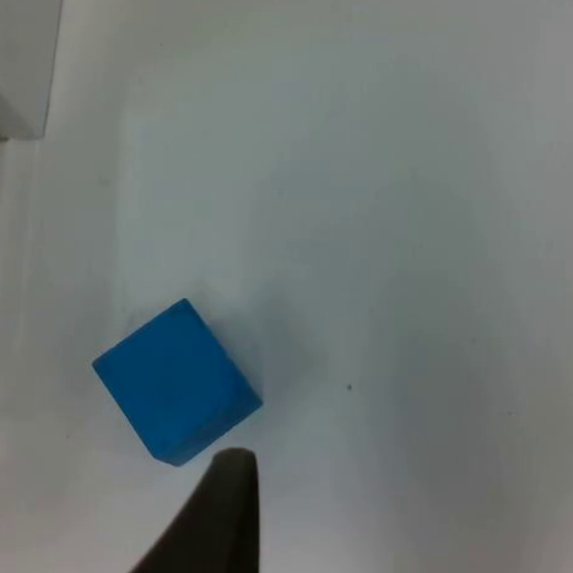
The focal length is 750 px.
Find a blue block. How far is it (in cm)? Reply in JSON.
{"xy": [178, 395], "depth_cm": 30.6}
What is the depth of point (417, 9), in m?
0.410
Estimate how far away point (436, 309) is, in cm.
36.0
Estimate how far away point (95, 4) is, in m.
0.427
